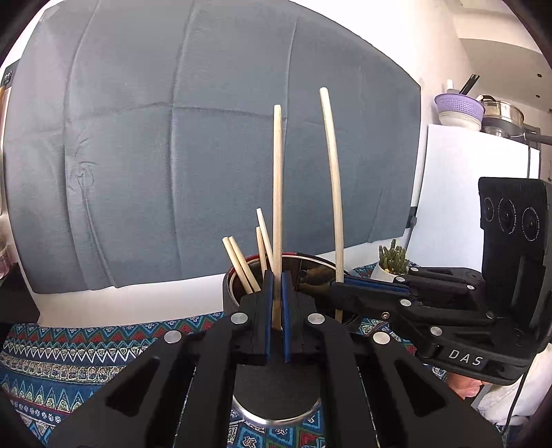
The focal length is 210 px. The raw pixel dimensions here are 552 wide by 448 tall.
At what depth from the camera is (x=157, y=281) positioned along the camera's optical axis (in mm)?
353

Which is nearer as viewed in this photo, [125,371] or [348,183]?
[125,371]

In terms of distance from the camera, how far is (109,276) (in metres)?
0.298

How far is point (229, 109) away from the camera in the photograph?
0.313m

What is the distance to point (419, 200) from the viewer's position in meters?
0.731

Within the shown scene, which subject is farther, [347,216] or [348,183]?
[347,216]

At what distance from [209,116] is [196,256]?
0.821ft

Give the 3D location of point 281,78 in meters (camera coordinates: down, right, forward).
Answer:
(-0.274, 0.012, 0.333)

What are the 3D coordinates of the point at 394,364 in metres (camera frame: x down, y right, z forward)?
(0.047, 0.039, 0.051)

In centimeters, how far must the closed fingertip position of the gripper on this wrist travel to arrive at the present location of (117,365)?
25.9

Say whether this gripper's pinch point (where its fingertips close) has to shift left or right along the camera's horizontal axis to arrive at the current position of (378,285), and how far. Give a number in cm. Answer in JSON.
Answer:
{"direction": "right", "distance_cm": 6.9}

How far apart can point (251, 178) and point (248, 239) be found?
119mm

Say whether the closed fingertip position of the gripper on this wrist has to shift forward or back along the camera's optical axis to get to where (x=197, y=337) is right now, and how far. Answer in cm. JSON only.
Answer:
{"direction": "back", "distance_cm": 6.1}

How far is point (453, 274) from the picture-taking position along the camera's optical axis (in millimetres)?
118

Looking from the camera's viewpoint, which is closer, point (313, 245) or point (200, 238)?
point (200, 238)

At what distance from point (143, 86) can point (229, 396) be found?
375 millimetres

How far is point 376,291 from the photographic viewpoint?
0.113 meters

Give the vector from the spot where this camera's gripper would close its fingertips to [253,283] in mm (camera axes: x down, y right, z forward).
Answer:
(10, -16, 24)

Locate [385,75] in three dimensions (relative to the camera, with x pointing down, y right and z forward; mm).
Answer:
(-438, 327, 451)

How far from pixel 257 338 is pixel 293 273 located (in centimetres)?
13.1

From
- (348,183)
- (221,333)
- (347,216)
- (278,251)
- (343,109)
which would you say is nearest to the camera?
(221,333)

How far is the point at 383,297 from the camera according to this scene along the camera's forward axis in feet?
0.361

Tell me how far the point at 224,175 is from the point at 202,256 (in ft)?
0.507

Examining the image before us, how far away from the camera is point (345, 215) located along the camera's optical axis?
530mm

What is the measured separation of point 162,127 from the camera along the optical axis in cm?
27.2

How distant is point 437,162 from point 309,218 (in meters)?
0.633

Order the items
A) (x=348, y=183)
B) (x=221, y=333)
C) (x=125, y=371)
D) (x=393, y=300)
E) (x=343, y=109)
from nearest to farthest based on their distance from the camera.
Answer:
(x=125, y=371)
(x=221, y=333)
(x=393, y=300)
(x=343, y=109)
(x=348, y=183)
